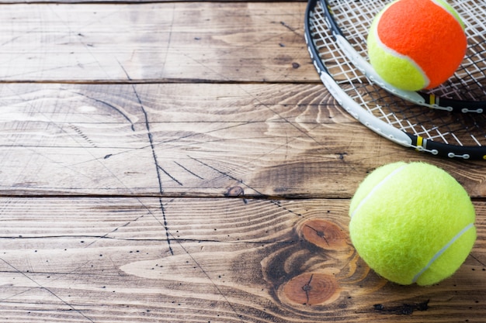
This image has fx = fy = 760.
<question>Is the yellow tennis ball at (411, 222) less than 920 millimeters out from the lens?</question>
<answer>Yes</answer>
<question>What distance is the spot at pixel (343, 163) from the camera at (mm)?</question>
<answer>476 millimeters</answer>
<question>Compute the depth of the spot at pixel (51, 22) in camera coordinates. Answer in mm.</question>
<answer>572 millimeters</answer>
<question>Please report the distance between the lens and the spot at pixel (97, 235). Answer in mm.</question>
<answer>449 millimeters</answer>
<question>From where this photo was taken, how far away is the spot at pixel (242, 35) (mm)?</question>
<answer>557 millimeters</answer>
